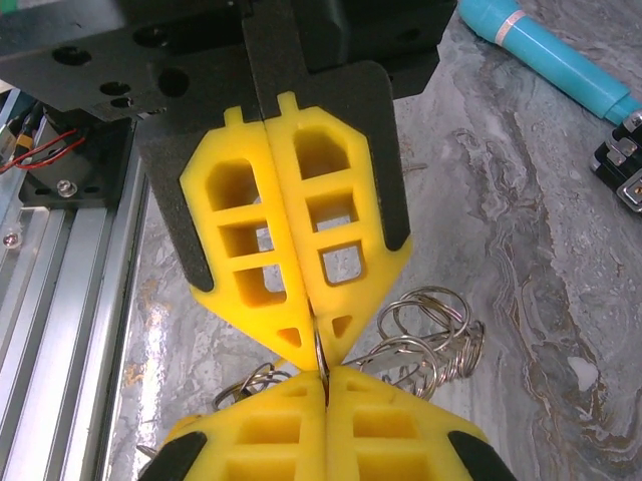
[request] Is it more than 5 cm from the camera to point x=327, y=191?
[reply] Yes.
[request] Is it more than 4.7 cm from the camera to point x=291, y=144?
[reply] Yes.
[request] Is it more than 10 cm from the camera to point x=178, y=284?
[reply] Yes.
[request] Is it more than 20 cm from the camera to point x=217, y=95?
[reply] No.
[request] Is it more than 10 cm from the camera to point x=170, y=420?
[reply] Yes.
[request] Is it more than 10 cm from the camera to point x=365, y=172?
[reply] No.
